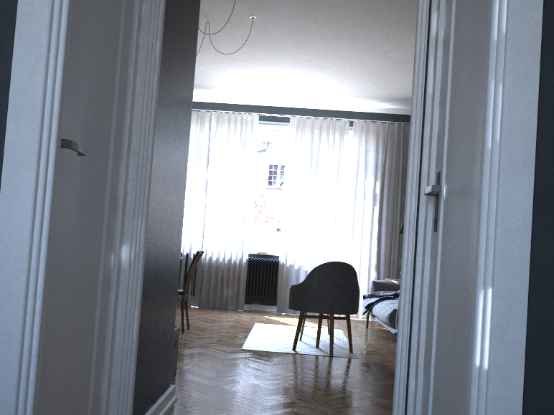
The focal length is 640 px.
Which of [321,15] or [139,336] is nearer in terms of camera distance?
[139,336]

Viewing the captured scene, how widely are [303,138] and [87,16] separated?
23.4ft

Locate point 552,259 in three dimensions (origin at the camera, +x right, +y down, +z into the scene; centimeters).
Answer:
(61, 12, 141)

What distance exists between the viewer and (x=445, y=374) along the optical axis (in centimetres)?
195

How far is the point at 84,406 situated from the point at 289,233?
269 inches

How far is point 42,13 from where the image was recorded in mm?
1445

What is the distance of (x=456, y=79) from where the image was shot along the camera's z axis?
211 centimetres

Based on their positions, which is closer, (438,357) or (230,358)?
(438,357)

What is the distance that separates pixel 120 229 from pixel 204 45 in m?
4.89

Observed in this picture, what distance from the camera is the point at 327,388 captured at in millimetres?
4090

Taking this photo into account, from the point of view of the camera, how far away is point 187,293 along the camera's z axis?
6.33 m

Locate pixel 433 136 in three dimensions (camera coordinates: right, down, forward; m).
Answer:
(0.56, -0.25, 2.29)

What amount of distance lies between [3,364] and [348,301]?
14.1 feet

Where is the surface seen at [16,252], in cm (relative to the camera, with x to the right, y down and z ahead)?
(-58, 10, 141)

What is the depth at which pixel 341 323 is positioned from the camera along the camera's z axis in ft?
26.5

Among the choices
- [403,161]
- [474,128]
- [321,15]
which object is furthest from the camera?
[403,161]

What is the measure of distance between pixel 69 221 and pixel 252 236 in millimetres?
7235

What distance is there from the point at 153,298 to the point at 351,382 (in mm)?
1946

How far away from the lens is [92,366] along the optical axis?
2151 millimetres

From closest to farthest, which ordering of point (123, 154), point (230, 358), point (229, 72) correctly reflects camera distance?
1. point (123, 154)
2. point (230, 358)
3. point (229, 72)

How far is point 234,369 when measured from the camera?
4493 mm

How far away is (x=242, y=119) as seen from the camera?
900 centimetres

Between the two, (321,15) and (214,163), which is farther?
(214,163)
